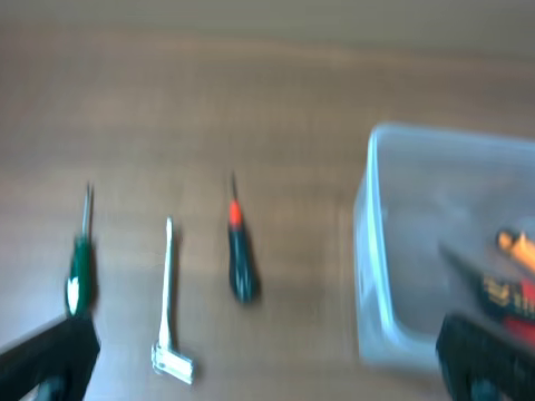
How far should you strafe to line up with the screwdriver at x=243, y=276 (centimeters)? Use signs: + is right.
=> -2.2
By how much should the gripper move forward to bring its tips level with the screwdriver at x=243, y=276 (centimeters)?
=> 17.7
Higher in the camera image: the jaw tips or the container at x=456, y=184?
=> the container at x=456, y=184
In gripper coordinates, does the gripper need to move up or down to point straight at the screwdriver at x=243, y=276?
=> down
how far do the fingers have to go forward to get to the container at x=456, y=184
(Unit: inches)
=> 9.7
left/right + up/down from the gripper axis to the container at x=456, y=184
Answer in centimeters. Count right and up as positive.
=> +17.8, -6.4
